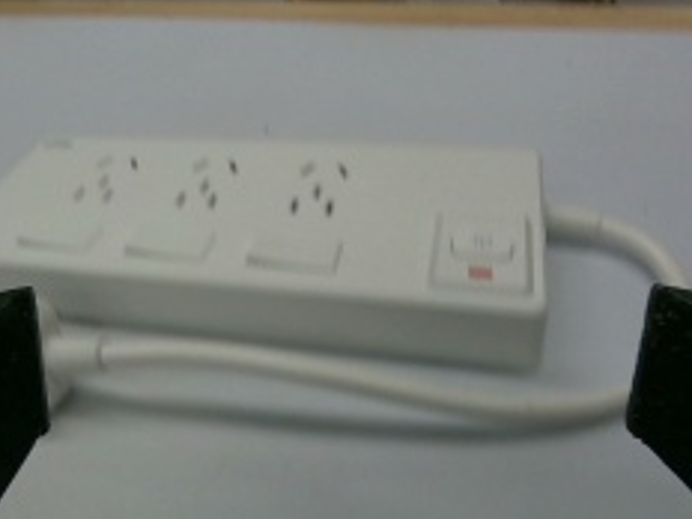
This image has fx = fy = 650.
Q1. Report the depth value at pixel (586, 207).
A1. About 25.7 cm from the camera.

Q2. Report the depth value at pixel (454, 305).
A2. About 19.0 cm from the camera.

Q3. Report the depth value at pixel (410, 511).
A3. About 16.6 cm from the camera.

